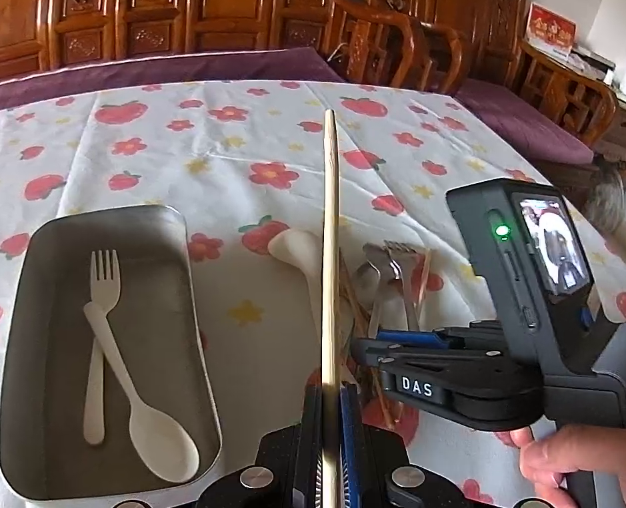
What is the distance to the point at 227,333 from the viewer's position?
0.928ft

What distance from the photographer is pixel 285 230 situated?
37.6 centimetres

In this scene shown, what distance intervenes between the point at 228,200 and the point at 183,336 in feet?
0.546

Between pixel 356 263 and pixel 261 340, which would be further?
pixel 356 263

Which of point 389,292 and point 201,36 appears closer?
point 389,292

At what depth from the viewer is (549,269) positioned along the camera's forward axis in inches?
5.94

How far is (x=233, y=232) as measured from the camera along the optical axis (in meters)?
0.365

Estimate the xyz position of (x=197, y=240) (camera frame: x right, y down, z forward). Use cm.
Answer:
(-10.1, -1.3, 34.9)

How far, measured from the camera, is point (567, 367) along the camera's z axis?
13.4cm

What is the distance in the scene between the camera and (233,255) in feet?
1.118

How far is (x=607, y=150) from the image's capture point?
130.1 cm

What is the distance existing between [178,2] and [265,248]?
1.091 meters

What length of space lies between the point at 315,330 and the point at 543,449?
0.595 feet

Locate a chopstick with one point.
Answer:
[330, 269]

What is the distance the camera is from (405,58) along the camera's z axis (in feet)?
2.641

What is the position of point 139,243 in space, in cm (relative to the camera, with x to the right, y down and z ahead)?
(-13.6, -1.1, 30.2)

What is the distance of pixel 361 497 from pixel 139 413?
0.192m

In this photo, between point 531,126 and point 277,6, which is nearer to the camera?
point 531,126
